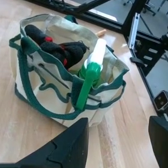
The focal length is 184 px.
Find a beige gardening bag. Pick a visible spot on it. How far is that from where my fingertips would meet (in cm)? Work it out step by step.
Where the fingertips would meet: at (117, 122), depth ≈ 11.0 cm
Beige gardening bag: at (54, 95), depth ≈ 27.3 cm
Ahead = object depth - fingertip depth = 27.3 - 11.0 = 16.3 cm
Right of the fingertips ≈ -7.9 cm
Down from the fingertips ≈ -1.2 cm
Total distance = √(ahead² + right² + down²) = √(16.3² + (-7.9)² + (-1.2)²) = 18.2 cm
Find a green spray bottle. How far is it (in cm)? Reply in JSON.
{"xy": [87, 77], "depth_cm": 21.3}
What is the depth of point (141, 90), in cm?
54.9
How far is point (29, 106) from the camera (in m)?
0.352
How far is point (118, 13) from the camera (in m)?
3.781
